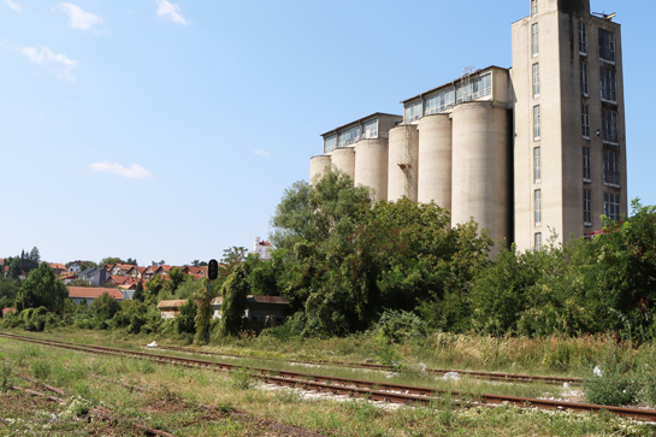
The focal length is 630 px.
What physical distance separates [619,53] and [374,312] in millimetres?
45256

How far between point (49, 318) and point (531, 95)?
53668mm

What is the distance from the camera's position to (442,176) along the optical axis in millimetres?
68105

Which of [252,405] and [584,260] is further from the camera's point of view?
[584,260]

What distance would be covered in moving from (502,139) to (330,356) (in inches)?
1671

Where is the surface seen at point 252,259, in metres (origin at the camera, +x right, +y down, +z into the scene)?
(-5.38, 2.90, 45.90)

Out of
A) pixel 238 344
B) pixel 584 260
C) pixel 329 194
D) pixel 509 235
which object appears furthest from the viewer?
pixel 509 235

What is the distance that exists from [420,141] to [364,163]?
10.5m

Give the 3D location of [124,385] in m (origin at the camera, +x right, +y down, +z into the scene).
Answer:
(-4.89, 4.03, 15.87)

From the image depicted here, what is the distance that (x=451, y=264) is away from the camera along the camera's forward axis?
37336mm

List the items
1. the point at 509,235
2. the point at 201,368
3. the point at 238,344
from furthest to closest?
the point at 509,235 > the point at 238,344 > the point at 201,368

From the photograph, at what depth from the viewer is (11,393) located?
14.9 metres

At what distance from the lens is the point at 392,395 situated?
1404 centimetres

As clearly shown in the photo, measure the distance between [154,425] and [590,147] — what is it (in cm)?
5809

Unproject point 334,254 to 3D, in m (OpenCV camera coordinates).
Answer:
(0.41, 2.18, 38.55)

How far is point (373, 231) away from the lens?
38177mm

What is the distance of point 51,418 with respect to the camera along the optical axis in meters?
11.4

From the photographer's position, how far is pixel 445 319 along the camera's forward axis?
102 ft

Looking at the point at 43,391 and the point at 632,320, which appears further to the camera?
the point at 632,320

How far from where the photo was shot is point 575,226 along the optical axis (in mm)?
57457

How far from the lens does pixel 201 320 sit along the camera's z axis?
3981 cm

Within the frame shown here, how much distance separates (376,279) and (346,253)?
9.57ft

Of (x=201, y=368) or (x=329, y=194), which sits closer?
(x=201, y=368)
